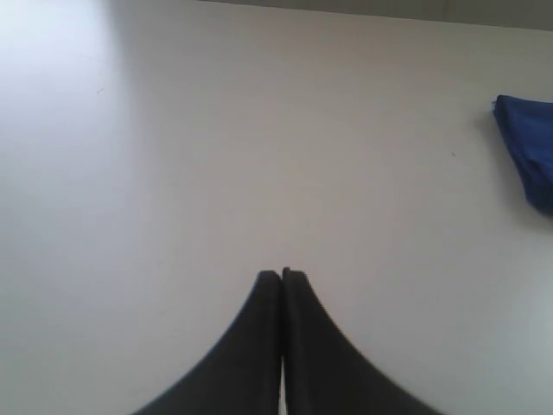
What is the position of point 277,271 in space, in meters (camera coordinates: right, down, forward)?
(0.002, 0.056, 0.285)

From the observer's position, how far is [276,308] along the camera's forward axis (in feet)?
0.31

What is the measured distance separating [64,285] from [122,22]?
0.47m

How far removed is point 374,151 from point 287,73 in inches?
7.10

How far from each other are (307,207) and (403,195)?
83 millimetres

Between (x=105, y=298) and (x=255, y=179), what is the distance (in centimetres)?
15.0

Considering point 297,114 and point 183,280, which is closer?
point 183,280

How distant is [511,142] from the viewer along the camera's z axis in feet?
1.33

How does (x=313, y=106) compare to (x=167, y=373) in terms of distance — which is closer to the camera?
(x=167, y=373)

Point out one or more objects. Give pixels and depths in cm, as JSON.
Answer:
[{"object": "towel", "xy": [529, 159], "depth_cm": 37.0}]

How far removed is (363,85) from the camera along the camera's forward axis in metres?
0.50

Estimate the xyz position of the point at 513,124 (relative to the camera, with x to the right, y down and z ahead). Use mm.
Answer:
(231, -61, 416)

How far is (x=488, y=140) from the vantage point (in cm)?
42.3

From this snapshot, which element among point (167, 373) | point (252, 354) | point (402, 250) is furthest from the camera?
point (402, 250)

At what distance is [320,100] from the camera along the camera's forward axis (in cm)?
47.1

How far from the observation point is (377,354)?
0.797ft

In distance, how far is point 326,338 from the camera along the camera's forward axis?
8.2 cm

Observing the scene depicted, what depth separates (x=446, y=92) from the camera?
0.50 m
